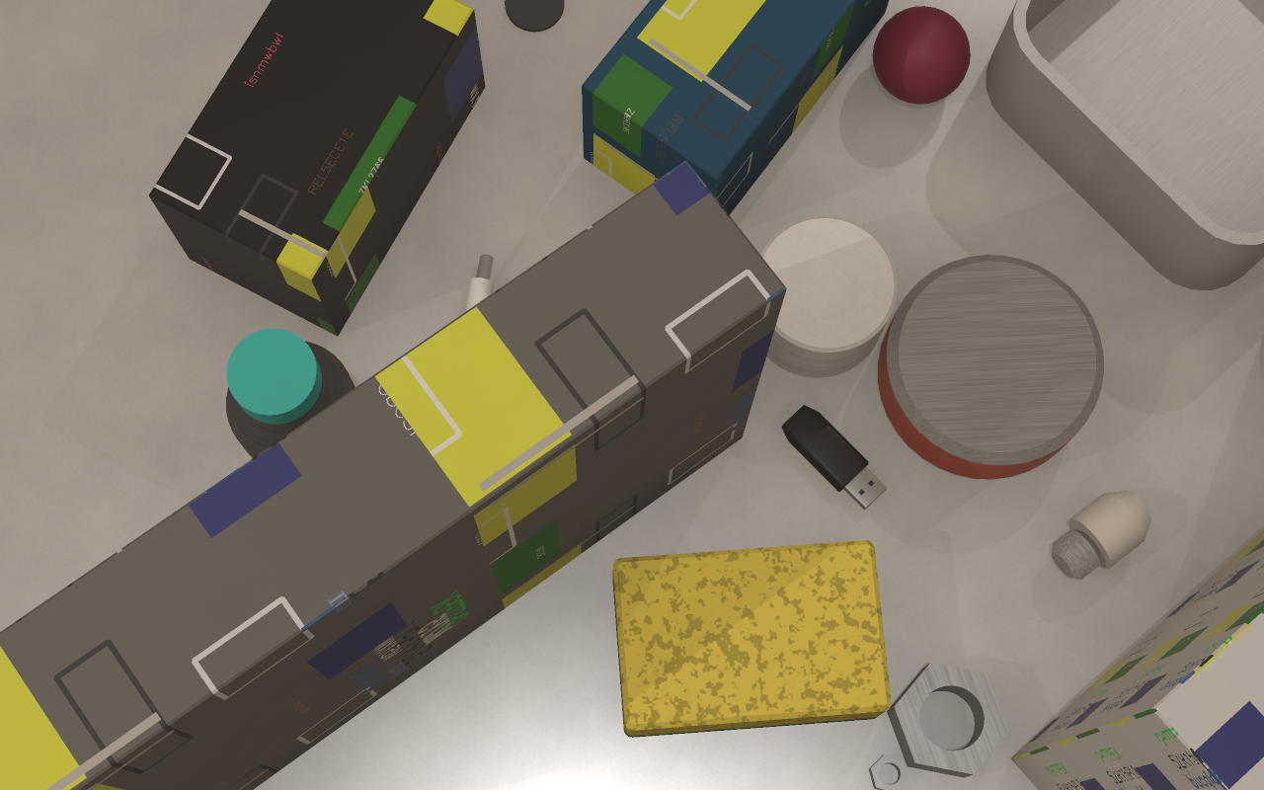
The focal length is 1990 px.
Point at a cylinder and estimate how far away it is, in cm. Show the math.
Location: (829, 295)
Edge pixels: (825, 217), (835, 374)
Apparent span = √((835 - 825)² + (374 - 217)²) = 157 px
Actual span ≈ 6.3 cm
Distance = focal length × actual span / apparent span = 1990 × 6.3 / 157 = 79.9 cm
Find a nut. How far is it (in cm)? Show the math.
Location: (981, 708)
Edge pixels: (927, 665), (968, 775)
Apparent span = √((968 - 927)² + (775 - 665)²) = 117 px
Actual span ≈ 4.3 cm
Distance = focal length × actual span / apparent span = 1990 × 4.3 / 117 = 73.1 cm
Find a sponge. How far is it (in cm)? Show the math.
Location: (750, 638)
Edge pixels: (618, 648), (883, 628)
Apparent span = √((883 - 618)² + (648 - 628)²) = 266 px
Actual span ≈ 9.9 cm
Distance = focal length × actual span / apparent span = 1990 × 9.9 / 266 = 74.1 cm
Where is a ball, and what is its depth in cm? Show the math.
Location: (921, 54)
Edge pixels: (873, 55), (970, 55)
Apparent span = 970 - 873 = 97 px
Actual span ≈ 3.9 cm
Distance = focal length × actual span / apparent span = 1990 × 3.9 / 97 = 80.0 cm
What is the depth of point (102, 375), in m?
0.800
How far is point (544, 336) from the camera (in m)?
0.597
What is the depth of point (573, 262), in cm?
60.3
